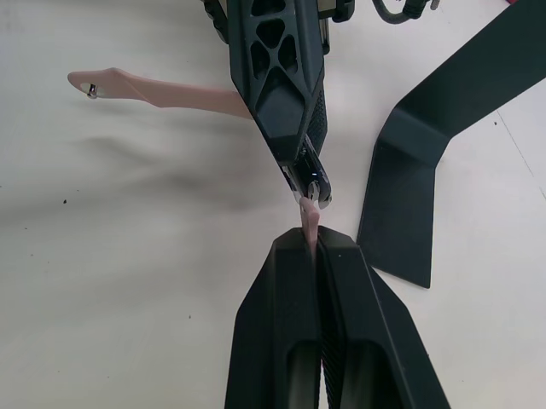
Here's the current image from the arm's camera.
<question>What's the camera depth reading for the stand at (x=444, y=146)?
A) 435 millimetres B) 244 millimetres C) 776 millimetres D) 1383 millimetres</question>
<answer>B) 244 millimetres</answer>
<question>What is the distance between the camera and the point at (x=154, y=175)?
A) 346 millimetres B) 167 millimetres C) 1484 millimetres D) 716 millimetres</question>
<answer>B) 167 millimetres</answer>
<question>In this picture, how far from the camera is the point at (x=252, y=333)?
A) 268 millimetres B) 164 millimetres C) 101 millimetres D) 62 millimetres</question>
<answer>D) 62 millimetres</answer>
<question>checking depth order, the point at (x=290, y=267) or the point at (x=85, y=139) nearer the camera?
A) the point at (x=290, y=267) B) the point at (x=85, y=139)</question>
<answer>A) the point at (x=290, y=267)</answer>
